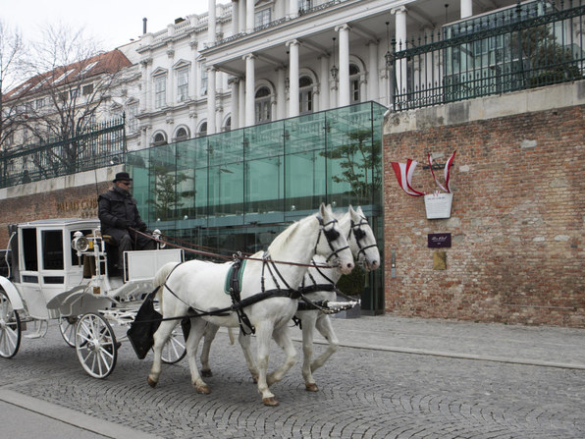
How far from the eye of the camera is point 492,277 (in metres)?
12.7

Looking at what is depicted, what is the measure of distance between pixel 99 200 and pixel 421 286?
28.6 ft

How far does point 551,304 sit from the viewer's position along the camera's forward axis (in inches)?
470

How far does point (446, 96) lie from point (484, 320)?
5.77 metres

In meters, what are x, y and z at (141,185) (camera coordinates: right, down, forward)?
(-6.30, -1.44, 22.75)

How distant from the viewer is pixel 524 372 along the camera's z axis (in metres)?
7.38

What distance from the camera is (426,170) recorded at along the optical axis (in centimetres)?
1394

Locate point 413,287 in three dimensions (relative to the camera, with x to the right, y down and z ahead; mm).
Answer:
(3113, 1739, 13910)

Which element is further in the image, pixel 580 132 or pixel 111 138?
pixel 111 138

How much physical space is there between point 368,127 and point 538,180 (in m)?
5.13

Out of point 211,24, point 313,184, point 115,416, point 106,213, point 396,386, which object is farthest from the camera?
point 211,24

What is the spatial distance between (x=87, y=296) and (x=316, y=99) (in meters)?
26.8

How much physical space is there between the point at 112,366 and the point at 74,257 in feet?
7.29

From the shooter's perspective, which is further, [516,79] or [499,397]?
[516,79]

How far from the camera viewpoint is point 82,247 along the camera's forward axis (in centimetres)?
775

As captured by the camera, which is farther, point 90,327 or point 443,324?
point 443,324

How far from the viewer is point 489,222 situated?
12.9 m

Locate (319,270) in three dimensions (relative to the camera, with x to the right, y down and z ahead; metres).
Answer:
(0.34, 0.64, 6.83)

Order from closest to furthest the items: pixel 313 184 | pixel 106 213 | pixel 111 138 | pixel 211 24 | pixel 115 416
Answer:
pixel 115 416 < pixel 106 213 < pixel 313 184 < pixel 111 138 < pixel 211 24

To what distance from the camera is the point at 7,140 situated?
134 feet

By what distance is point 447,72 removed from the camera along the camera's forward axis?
14.2 meters

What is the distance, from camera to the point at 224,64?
34.8m

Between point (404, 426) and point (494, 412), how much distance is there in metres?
1.05
